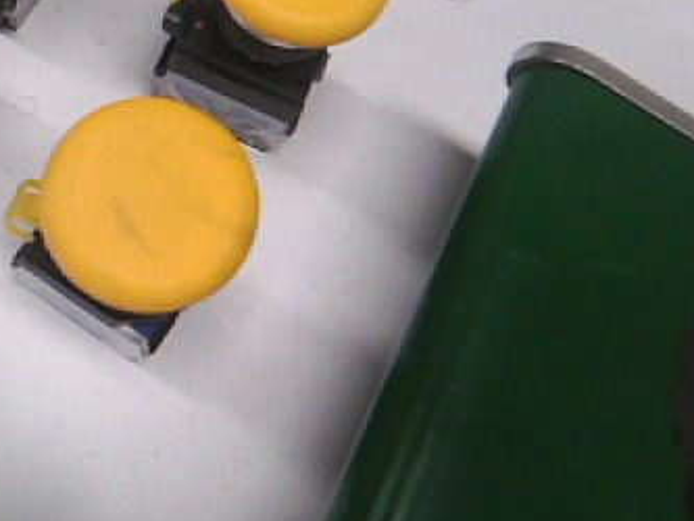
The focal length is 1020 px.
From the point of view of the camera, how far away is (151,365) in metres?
0.244

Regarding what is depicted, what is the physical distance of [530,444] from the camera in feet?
0.641

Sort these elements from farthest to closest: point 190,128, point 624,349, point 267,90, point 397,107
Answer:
1. point 397,107
2. point 267,90
3. point 624,349
4. point 190,128

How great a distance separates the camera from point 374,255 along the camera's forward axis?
0.877ft

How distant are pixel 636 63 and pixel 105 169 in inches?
7.39

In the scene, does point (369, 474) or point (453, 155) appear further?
point (453, 155)

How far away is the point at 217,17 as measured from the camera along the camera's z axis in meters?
0.217

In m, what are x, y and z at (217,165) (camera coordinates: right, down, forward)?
(-0.023, -0.017, 0.182)

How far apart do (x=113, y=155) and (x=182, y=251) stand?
0.068 ft

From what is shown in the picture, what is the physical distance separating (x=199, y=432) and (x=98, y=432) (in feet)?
0.075

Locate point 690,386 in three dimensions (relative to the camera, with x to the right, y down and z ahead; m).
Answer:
(0.034, 0.012, 0.105)

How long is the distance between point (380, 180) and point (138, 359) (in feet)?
0.258

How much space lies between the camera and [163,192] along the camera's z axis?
0.178m

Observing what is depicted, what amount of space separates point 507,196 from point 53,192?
0.293 ft

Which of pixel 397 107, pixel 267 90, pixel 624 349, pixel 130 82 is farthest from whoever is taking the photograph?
pixel 397 107

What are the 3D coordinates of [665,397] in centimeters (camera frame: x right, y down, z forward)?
(6.2, 2.6, 20.6)

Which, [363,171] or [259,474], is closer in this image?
[259,474]

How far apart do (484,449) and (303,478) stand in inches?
2.74

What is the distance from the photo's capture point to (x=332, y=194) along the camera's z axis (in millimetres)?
267

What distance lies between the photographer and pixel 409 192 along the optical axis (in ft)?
0.899

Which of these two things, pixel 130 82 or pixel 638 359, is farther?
pixel 130 82

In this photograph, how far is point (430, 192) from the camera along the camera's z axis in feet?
0.905

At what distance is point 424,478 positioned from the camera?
188mm
